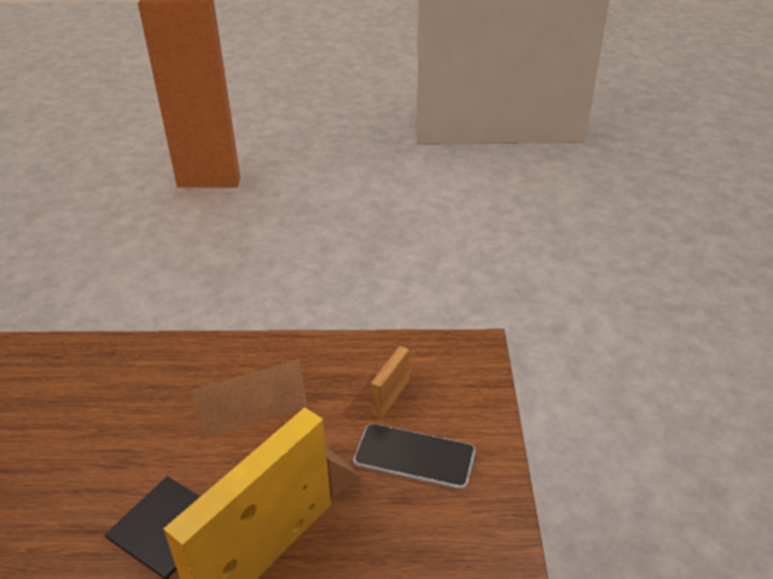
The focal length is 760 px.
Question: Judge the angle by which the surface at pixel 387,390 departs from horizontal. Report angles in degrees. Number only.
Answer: 89

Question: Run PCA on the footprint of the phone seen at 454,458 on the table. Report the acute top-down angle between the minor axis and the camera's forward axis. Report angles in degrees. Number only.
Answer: 16

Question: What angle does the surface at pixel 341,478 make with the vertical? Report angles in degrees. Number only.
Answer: 0

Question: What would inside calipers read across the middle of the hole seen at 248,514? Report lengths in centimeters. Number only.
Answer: 2.4

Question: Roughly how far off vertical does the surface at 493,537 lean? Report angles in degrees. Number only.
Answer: 90

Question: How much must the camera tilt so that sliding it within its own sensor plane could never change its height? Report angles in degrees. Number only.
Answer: 51

